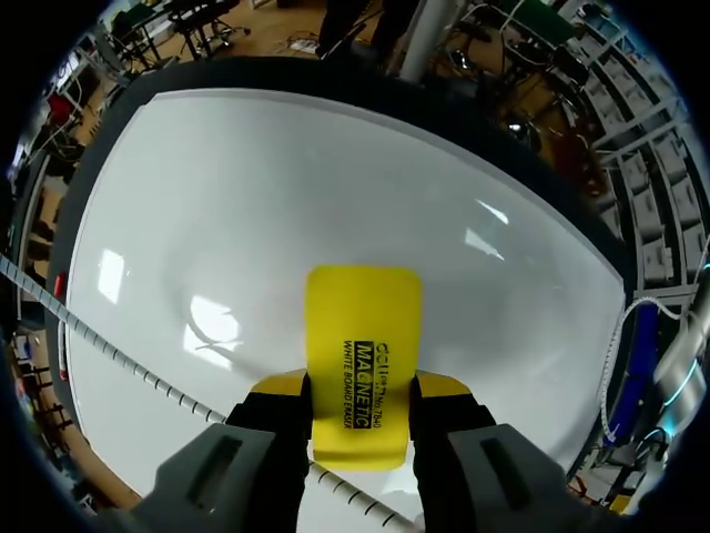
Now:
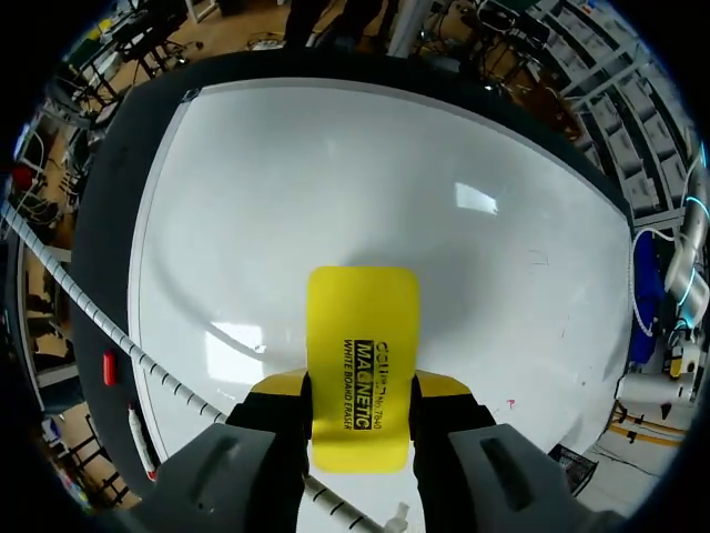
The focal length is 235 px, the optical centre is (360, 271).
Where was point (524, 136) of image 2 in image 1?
[437, 136]
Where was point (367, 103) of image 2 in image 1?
[233, 111]
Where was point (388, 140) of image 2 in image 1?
[227, 144]
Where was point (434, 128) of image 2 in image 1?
[281, 128]
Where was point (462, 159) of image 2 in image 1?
[294, 159]
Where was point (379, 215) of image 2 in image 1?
[186, 213]
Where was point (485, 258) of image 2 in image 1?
[271, 273]
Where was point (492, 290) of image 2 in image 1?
[270, 313]
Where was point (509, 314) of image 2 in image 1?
[294, 352]
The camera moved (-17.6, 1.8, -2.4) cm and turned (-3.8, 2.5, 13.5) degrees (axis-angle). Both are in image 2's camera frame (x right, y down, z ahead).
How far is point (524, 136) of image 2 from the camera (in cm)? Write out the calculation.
Match in image 1: (437, 136)
Lens distortion: too large to triangulate
Depth by eye ≈ 20.6 cm
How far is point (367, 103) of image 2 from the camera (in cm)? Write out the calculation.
Match in image 1: (233, 111)
Lens distortion: too large to triangulate
Depth by eye ≈ 17.6 cm
